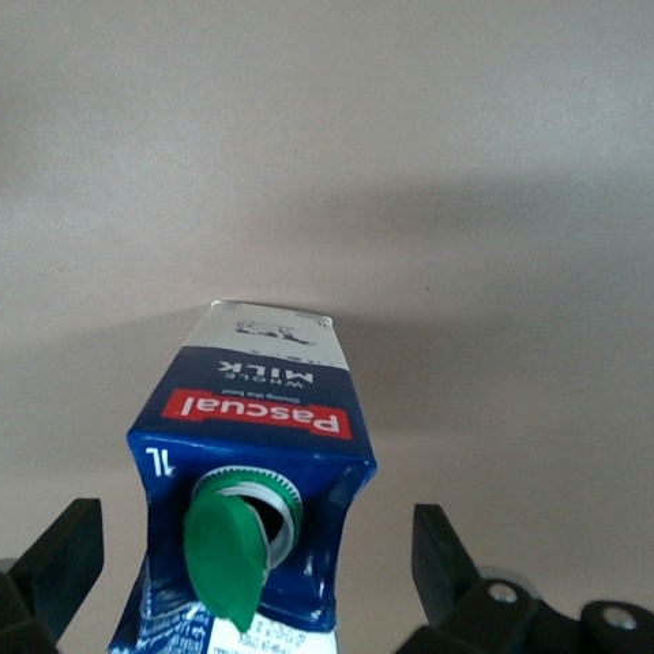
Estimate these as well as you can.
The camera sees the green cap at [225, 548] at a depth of 13.3 cm.
